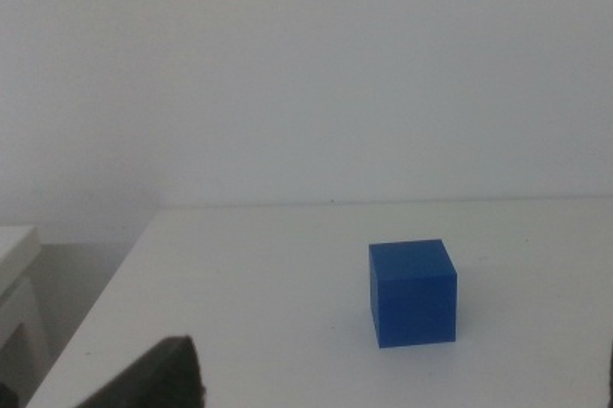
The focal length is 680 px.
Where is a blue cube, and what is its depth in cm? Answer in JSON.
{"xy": [412, 293], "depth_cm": 44.0}
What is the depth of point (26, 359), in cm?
62.6
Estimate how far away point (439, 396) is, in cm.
41.0
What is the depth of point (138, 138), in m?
0.635
